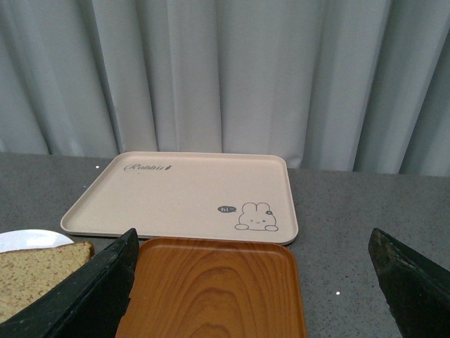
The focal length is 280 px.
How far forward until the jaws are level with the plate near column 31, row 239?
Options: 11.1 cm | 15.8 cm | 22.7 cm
22.7 cm
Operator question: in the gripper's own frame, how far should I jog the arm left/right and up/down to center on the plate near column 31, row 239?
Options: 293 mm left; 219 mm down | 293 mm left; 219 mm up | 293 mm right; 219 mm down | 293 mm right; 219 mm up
293 mm left; 219 mm down
